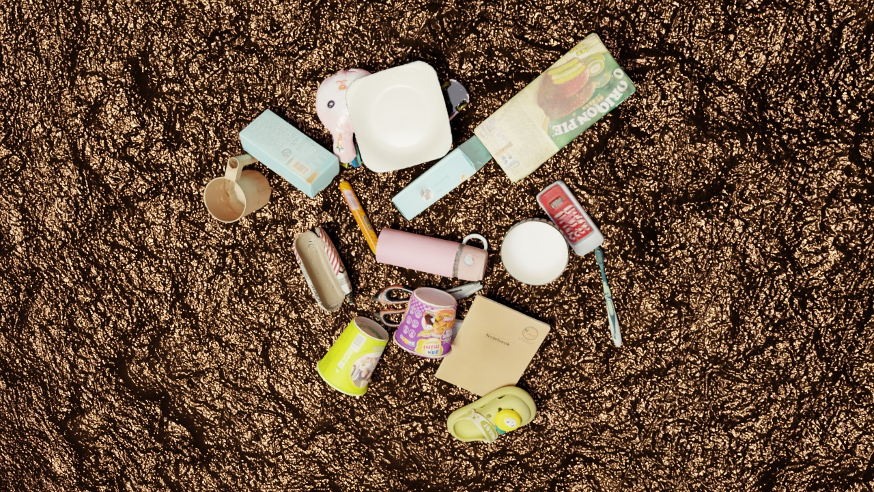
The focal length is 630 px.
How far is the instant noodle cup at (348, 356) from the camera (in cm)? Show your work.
Opposite edges: (378, 323), (334, 388)
Physical size across the line of sight ~ 15.2 cm
Apparent size = sqrt((378 - 334)**2 + (388 - 323)**2) = 78 px
Distance from the camera = focal length * physical size / apparent size = 630 * 15.2 / 78 = 122.8 cm
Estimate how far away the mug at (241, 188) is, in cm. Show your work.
Opposite edges: (206, 208), (265, 176)
Physical size across the line of sight ~ 12.4 cm
Apparent size = sqrt((265 - 206)**2 + (208 - 176)**2) = 67 px
Distance from the camera = focal length * physical size / apparent size = 630 * 12.4 / 67 = 116.6 cm
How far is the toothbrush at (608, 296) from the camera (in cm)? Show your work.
Opposite edges: (596, 247), (618, 346)
Physical size across the line of sight ~ 18.0 cm
Apparent size = sqrt((618 - 596)**2 + (346 - 247)**2) = 101 px
Distance from the camera = focal length * physical size / apparent size = 630 * 18.0 / 101 = 112.3 cm
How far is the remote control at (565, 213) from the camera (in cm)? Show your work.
Opposite edges: (546, 187), (594, 250)
Physical size across the line of sight ~ 13.6 cm
Apparent size = sqrt((594 - 546)**2 + (250 - 187)**2) = 79 px
Distance from the camera = focal length * physical size / apparent size = 630 * 13.6 / 79 = 108.5 cm
